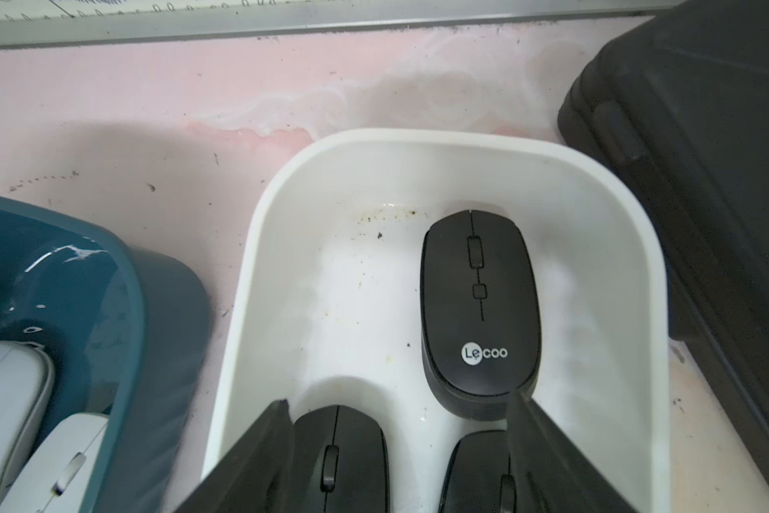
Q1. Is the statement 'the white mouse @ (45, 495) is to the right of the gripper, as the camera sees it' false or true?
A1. False

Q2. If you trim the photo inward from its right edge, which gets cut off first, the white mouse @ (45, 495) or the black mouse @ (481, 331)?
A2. The black mouse

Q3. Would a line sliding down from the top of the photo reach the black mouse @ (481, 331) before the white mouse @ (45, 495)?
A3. Yes

